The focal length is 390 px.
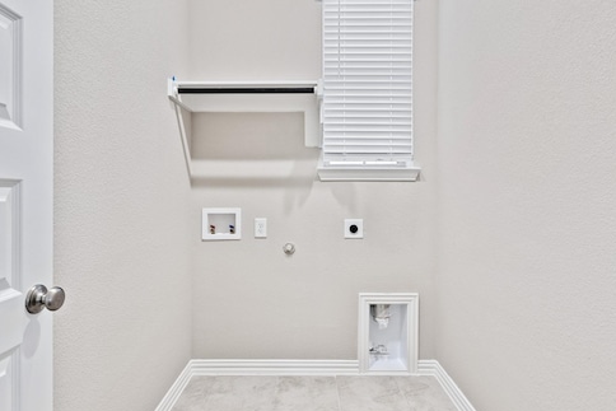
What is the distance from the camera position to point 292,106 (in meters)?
2.18

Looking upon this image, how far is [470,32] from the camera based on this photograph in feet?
5.79

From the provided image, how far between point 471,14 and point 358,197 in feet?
3.47

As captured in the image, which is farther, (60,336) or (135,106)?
(135,106)

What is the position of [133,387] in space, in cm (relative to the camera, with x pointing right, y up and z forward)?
(-68, -71, 151)

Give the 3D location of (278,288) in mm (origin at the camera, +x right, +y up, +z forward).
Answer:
(-176, -481, 2250)

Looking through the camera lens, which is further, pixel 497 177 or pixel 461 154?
pixel 461 154

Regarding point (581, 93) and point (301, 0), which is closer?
point (581, 93)

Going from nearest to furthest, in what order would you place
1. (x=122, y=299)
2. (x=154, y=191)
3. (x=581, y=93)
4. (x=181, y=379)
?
(x=581, y=93)
(x=122, y=299)
(x=154, y=191)
(x=181, y=379)

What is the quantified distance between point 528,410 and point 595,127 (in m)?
0.94

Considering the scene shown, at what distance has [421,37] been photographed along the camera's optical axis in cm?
221

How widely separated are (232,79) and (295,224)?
0.92m

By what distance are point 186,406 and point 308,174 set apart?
4.45 ft

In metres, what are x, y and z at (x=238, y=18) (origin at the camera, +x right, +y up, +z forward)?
(-0.40, 1.08, 2.21)

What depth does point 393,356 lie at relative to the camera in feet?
7.69

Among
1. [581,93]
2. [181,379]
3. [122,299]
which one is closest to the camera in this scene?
[581,93]

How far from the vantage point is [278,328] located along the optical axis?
2251 mm

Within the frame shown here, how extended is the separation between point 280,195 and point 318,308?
695mm

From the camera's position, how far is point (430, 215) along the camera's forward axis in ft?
7.36

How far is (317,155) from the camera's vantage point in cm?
223

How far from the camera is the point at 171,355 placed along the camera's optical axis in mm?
1934

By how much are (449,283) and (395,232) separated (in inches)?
15.9

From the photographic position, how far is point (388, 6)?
2160mm
